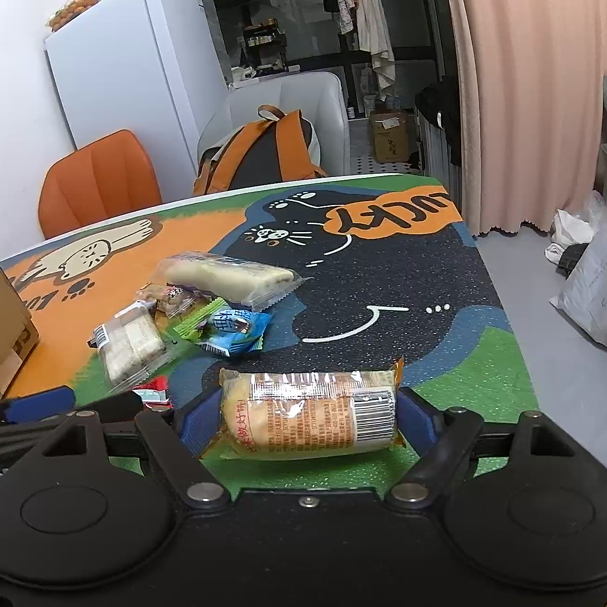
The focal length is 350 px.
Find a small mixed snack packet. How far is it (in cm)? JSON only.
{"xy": [273, 416], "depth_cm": 12.3}
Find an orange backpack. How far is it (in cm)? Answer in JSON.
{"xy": [276, 148], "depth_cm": 74.3}
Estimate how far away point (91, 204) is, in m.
1.033
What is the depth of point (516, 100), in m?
1.115
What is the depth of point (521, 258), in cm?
139.8
